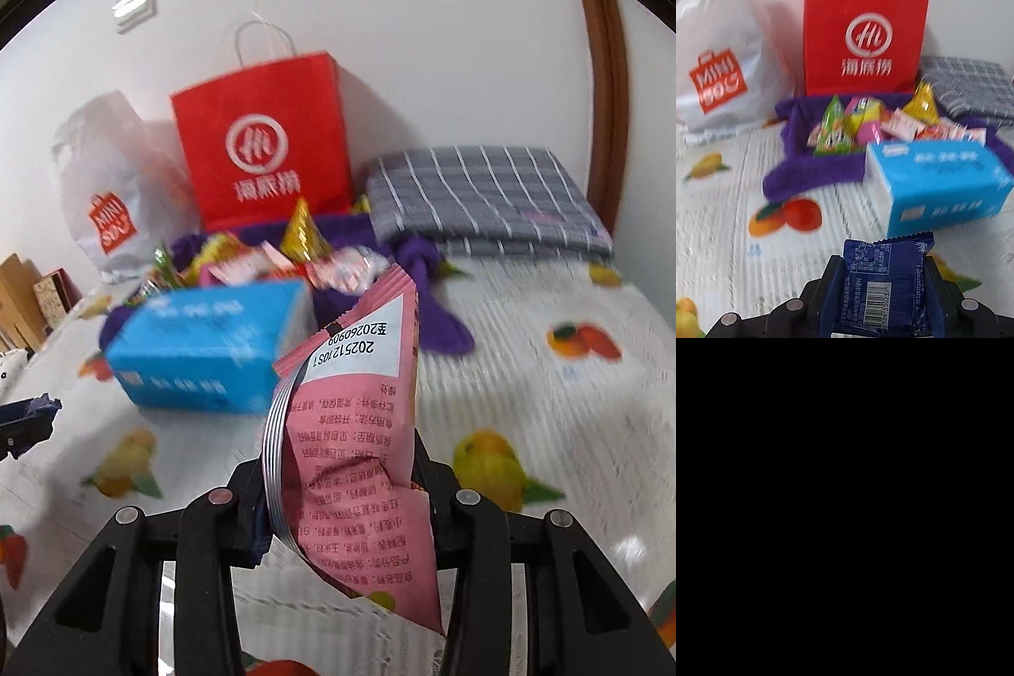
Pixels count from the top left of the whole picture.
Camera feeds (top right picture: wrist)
Prompt: Along the viewing direction, how far away is the dark blue snack packet at pixel (886, 289)? Tell me briefly.
Response: Roughly 0.091 m from the viewpoint.

Prompt: Is the red paper bag at pixel (865, 37) farther from the camera than the spot at (965, 324)? (yes/no)
Response: Yes.

Prompt: Estimate how far from the lens the blue tissue pack at pixel (940, 184) is. Tell me briefly.
Response: About 0.191 m from the camera.

